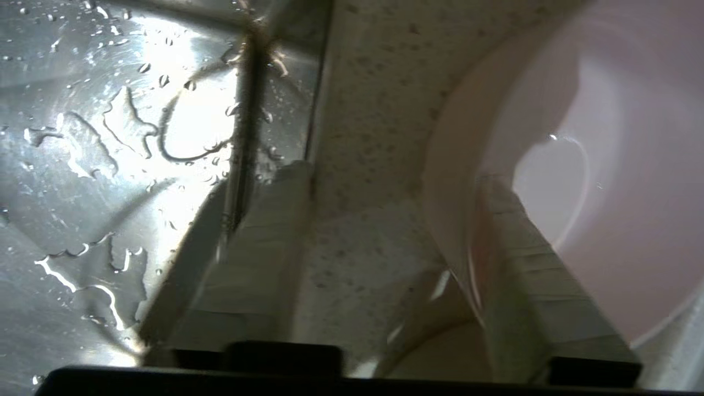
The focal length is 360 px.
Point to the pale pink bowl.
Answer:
(621, 164)

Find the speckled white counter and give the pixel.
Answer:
[374,99]

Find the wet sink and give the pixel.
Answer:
(110, 164)

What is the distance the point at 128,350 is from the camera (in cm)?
31.4
